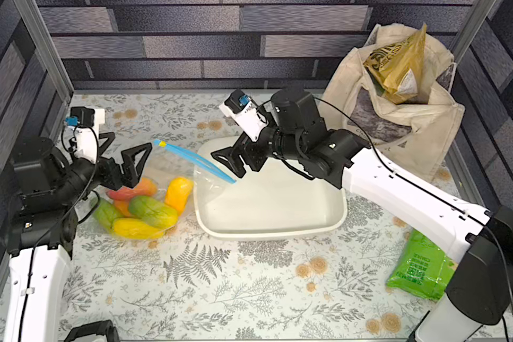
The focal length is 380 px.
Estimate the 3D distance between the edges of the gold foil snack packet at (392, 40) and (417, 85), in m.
0.140
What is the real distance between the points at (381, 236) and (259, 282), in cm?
31.8
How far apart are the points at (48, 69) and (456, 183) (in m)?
1.216
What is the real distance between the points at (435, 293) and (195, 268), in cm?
51.4
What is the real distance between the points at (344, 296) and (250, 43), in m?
0.716
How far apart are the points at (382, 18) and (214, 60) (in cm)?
49.9
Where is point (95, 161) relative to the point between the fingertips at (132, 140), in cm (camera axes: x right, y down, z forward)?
-3.9, 3.3, -9.1
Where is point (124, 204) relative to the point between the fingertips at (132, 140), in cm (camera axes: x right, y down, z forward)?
-6.1, 15.6, 16.5
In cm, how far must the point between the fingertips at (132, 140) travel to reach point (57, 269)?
29.2
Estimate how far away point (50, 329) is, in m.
0.446
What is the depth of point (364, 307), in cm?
82.8
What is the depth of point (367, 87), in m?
0.906
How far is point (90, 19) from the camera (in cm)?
107.3
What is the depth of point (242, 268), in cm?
88.2
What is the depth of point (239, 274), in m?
0.874
